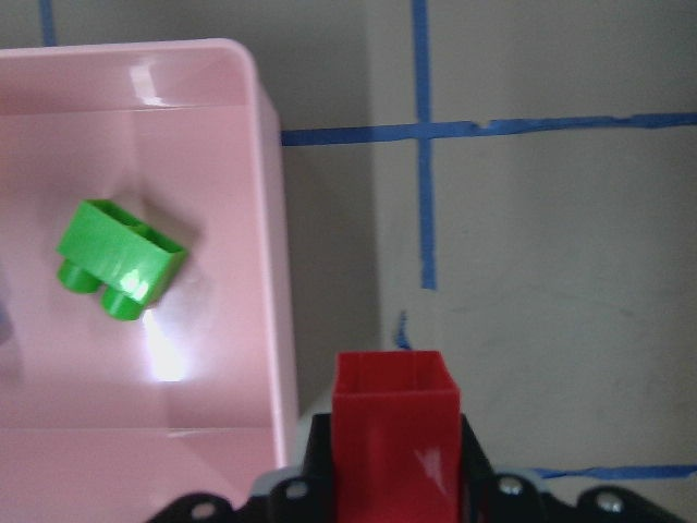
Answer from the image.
The distance from the camera to the spot at pixel <187, 341> comes out to 34.7 cm.
The camera is separated from the spot at pixel <83, 128> by 33.2 cm.
From where the picture was taken, the spot at pixel <488, 438> is about 35.0 cm away.
The spot at pixel <488, 438> lies at a distance from the spot at pixel <241, 353> of about 18.1 cm.
